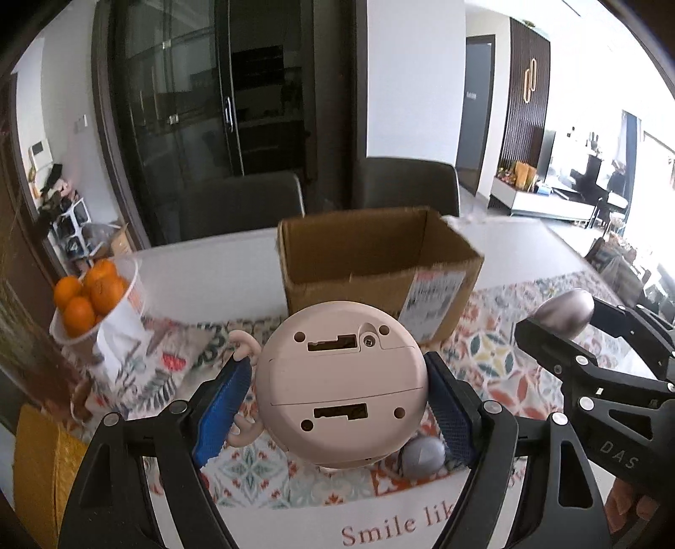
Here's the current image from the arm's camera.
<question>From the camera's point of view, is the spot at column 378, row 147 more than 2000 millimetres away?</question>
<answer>No</answer>
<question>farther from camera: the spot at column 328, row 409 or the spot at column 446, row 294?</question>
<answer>Probably the spot at column 446, row 294.</answer>
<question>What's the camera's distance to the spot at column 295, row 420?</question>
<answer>84 millimetres.</answer>
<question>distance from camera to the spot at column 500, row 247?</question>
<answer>Estimated at 577 millimetres.</answer>
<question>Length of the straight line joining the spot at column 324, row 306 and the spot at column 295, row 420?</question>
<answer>They're about 47 millimetres apart.</answer>
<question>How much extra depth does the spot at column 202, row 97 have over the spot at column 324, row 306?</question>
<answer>Around 896 millimetres deeper.</answer>
